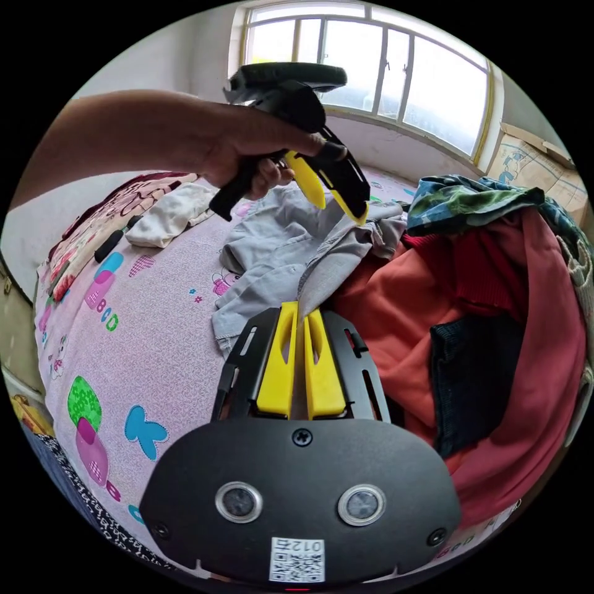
> Need the farther of point (437, 296) and point (264, 252) from the camera.
Point (264, 252)
> What's the z-distance of point (440, 349) from the camera in centimetres? Round it.
Approximately 16 cm
> Please tell me the depth of point (212, 382) as seen from the camera. Measure in centimetres. Round it.
Approximately 25 cm
> What's the straight distance from point (197, 280) over to point (212, 382) in centimetres? Round it.
Approximately 23 cm
> Give me the difference in range between point (223, 312) and point (440, 303), the first being farther. Measure in centimetres. Round it.
Approximately 11 cm
